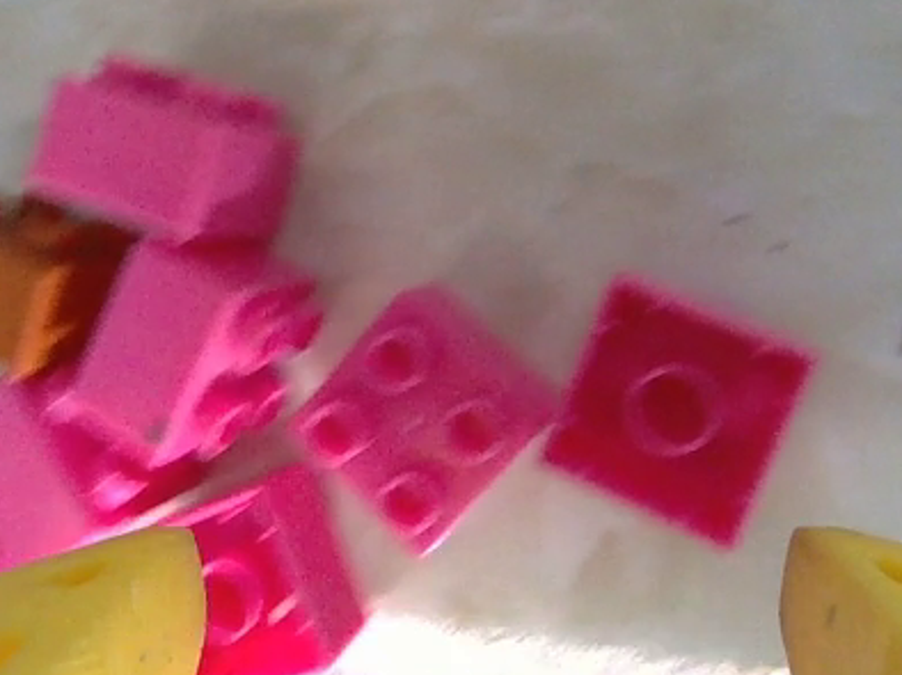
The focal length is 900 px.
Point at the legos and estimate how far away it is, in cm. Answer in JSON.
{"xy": [420, 413], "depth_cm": 14.2}
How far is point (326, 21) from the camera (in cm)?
16.7
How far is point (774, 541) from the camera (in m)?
0.150
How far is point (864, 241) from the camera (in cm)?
14.6
